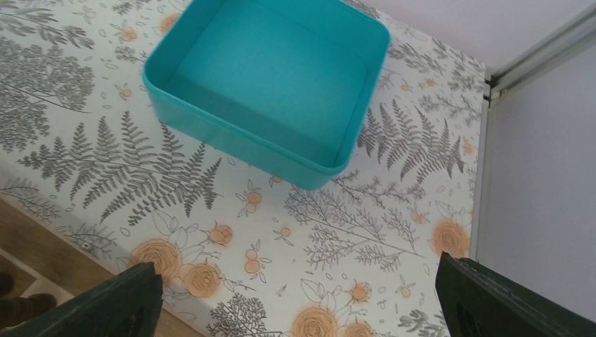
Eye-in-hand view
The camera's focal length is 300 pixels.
<question>Tell me the distance from the camera to pixel x=178, y=267. Answer in a sentence.</question>
<answer>It's 9.8 in away.</answer>
<question>Range to pixel x=375, y=120? Answer in a sentence.</question>
<answer>The camera is 13.6 in from pixel x=375, y=120.</answer>
<question>Which object lies further away from the lens, pixel x=174, y=133 or pixel x=86, y=272? Answer in a sentence.</question>
<answer>Pixel x=174, y=133 is farther.</answer>
<question>What is the distance between the camera and pixel x=509, y=223? Tell me briefly.</question>
<answer>Roughly 14.1 in from the viewpoint.</answer>
<question>Work out which of pixel x=200, y=312 and pixel x=314, y=64 is closer to the camera. Answer in a sentence.</question>
<answer>Pixel x=200, y=312 is in front.</answer>
